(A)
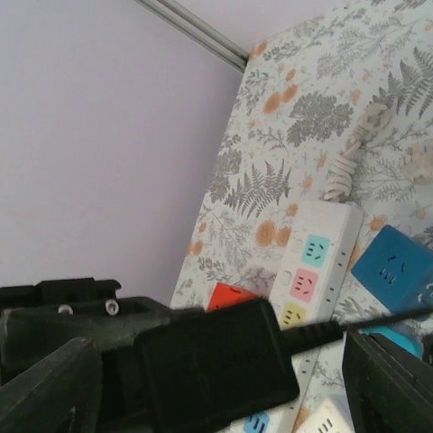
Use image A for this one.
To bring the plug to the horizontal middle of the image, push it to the left.
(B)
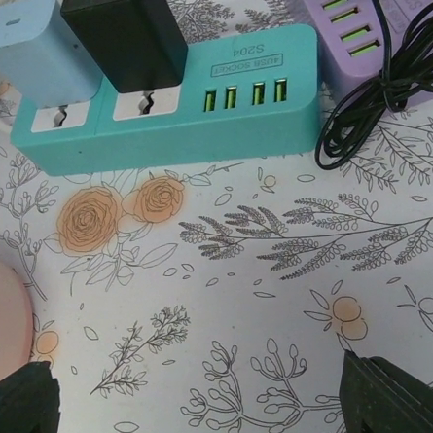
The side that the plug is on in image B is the left.
